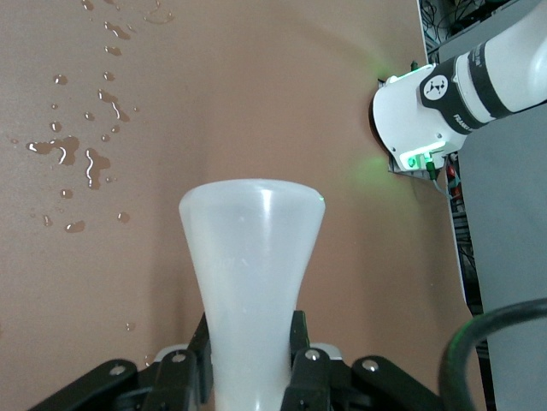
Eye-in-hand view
the sauce bottle at pixel (251, 257) from gripper fingertips - 5.5 centimeters.
